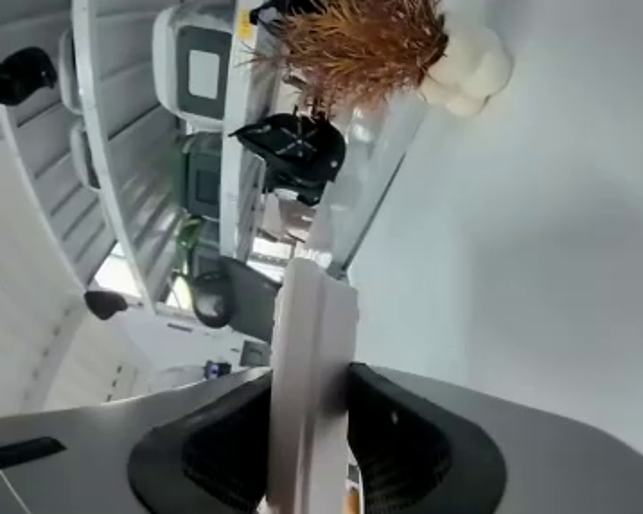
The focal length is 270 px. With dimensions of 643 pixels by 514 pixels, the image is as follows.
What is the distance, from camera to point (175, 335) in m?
3.981

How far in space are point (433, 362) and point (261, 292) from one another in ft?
2.072

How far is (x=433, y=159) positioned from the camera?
1.203 ft

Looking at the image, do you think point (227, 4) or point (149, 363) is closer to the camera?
point (227, 4)

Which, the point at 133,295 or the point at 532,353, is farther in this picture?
the point at 133,295

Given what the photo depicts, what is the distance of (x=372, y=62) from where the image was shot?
0.223 meters

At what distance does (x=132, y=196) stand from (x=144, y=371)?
3.901m

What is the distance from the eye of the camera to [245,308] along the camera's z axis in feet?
3.146

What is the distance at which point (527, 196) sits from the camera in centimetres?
20.1

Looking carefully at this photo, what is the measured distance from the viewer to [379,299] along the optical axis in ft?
1.528

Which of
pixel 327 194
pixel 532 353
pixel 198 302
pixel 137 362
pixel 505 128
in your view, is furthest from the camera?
pixel 137 362

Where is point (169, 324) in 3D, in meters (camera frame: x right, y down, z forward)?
(-2.429, 1.111, 4.010)

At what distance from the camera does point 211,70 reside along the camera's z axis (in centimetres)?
54.6

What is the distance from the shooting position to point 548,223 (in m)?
0.178

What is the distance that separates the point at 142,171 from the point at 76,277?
75.6cm

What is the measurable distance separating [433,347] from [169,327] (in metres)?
4.626

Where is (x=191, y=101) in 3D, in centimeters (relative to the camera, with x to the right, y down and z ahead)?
(-34.6, -40.7, 61.1)

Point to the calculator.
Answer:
(313, 333)
